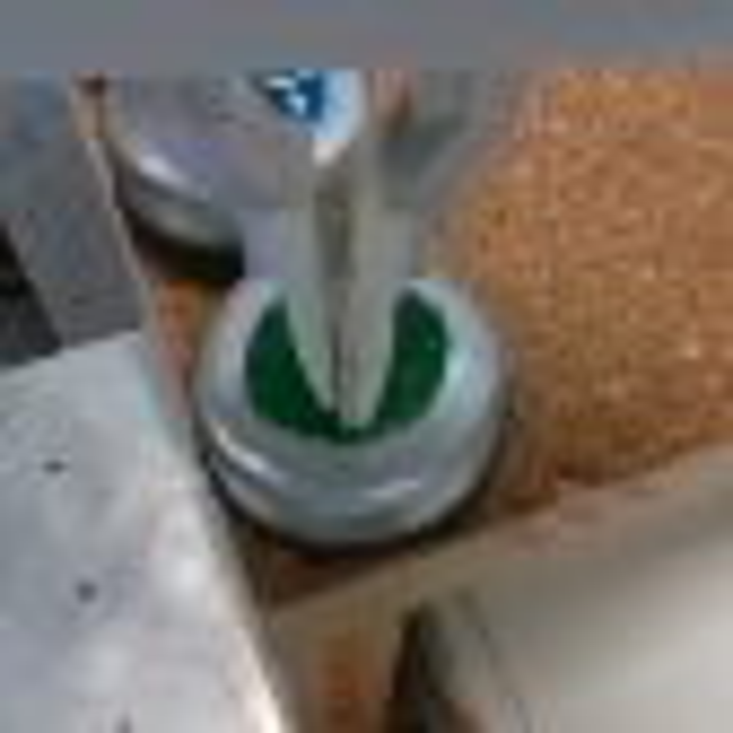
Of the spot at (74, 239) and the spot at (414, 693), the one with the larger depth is the spot at (74, 239).
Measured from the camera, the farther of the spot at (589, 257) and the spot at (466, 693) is the spot at (466, 693).
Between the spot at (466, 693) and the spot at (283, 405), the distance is 0.158 m.
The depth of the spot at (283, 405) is 0.180 m.
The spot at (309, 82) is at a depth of 0.219 m.
